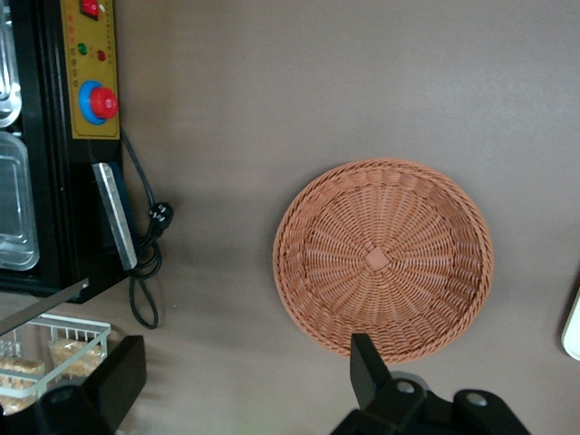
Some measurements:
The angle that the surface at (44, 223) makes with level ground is 2 degrees.
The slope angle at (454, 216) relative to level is 59 degrees.
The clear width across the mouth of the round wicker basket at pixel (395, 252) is 27.3cm.
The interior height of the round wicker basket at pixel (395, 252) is 4.1cm.
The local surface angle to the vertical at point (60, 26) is 2 degrees.
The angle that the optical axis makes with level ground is 75 degrees.
